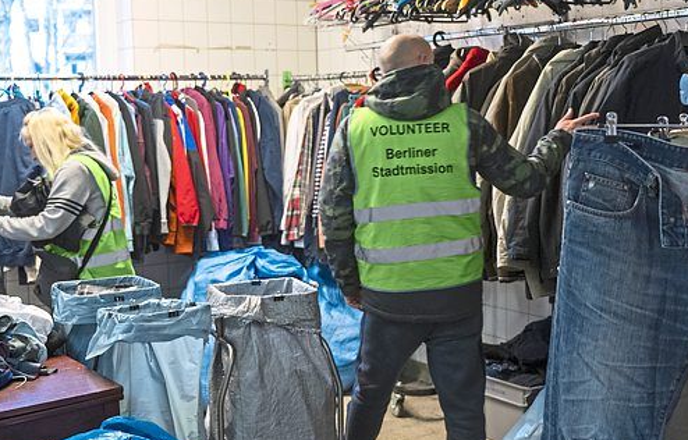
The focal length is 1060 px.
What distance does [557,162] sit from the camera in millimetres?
3354

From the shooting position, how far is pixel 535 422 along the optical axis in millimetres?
4079

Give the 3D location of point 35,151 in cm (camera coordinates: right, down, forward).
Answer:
(-117, -26, 401)

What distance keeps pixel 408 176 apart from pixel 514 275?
104 cm

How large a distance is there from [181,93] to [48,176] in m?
1.61

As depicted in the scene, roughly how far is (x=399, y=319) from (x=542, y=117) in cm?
114

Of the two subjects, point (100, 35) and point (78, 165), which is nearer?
point (78, 165)

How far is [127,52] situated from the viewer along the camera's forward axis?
5906 mm

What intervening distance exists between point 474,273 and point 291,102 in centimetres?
265

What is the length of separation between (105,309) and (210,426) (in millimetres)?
481

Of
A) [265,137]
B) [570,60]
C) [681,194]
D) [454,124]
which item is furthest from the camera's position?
[265,137]

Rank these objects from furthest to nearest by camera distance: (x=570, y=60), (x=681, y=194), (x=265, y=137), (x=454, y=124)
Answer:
(x=265, y=137), (x=570, y=60), (x=454, y=124), (x=681, y=194)

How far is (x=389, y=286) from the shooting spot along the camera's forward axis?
328 cm

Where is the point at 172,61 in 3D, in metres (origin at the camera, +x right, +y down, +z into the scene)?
(-0.97, -0.89, 6.01)

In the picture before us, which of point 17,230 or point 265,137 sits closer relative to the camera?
point 17,230

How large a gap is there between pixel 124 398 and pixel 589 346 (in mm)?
1484

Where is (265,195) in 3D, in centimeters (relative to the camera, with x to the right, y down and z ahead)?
(-41, -13, 556)

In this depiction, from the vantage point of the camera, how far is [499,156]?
3321mm

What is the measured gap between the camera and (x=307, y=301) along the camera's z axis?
315cm

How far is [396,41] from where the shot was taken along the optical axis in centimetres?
333

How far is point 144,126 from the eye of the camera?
5264 millimetres

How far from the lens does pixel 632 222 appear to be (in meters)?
1.92

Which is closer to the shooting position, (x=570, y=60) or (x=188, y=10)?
(x=570, y=60)
